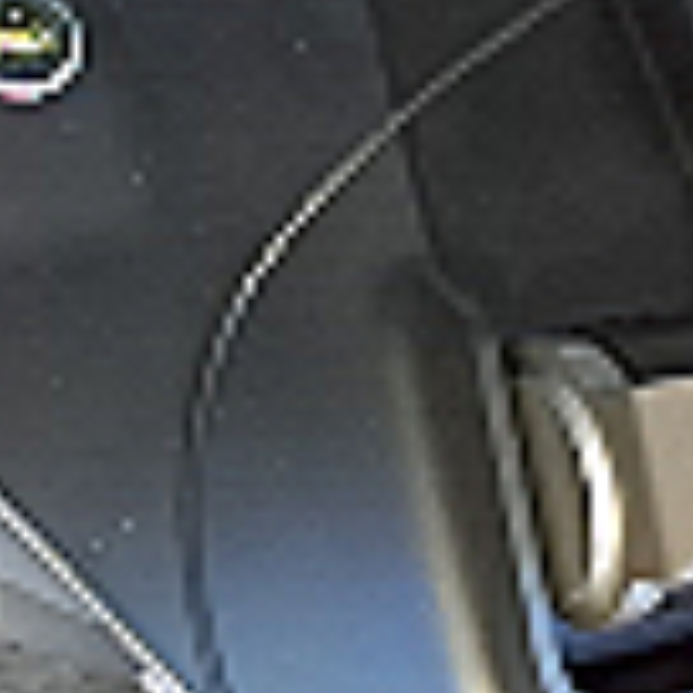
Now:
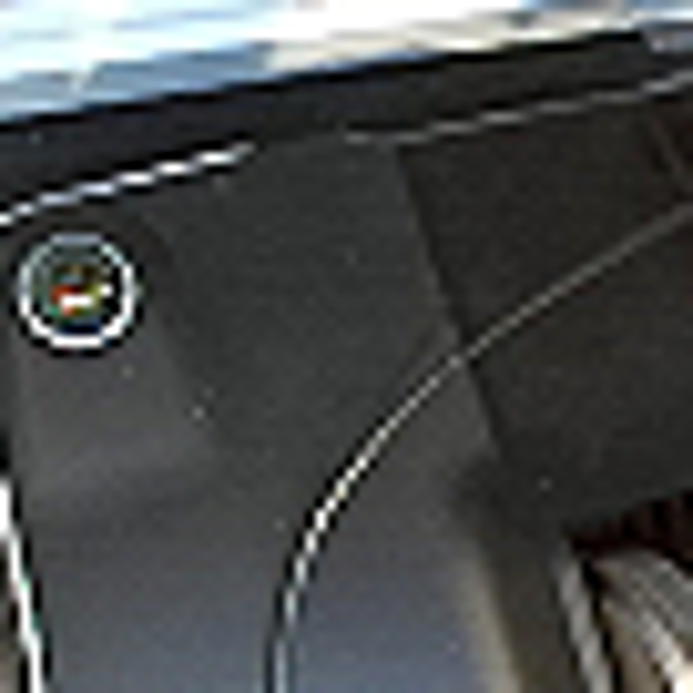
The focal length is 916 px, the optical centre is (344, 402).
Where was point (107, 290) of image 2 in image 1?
[52, 44]
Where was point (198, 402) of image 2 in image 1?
[137, 167]
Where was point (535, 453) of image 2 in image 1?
[466, 266]
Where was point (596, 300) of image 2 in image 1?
[538, 133]
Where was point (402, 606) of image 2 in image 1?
[324, 383]
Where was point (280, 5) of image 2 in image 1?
out of view
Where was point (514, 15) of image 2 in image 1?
out of view
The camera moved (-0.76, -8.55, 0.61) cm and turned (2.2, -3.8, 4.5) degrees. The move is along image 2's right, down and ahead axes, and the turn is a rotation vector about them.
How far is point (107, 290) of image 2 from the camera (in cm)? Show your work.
In image 1: (52, 44)
Lens distortion: small
With the camera's turn undone = (52, 44) rotated by (-2.2, 3.8, -4.5) degrees = (96, 111)
Disparity in y = 111 - 290 = -179 px
Pixels from centre = 111 - 402 = -291 px
Depth = (focal length · move down - pixels from centre · move ahead) / disparity = (916 · (-8.55) - (-291) · 0.61) / (-179) = (-7831.8 - (-177.51)) / (-179) = -7654.29 / (-179) = 42.8 cm
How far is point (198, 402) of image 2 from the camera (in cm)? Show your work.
In image 1: (137, 167)
Lens distortion: small
With the camera's turn undone = (137, 167) rotated by (-2.2, 3.8, -4.5) degrees = (185, 221)
Disparity in y = 221 - 402 = -181 px
Pixels from centre = 221 - 402 = -181 px
Depth = (focal length · move down - pixels from centre · move ahead) / disparity = (916 · (-8.55) - (-181) · 0.61) / (-181) = (-7831.8 - (-110.41)) / (-181) = -7721.39 / (-181) = 42.7 cm
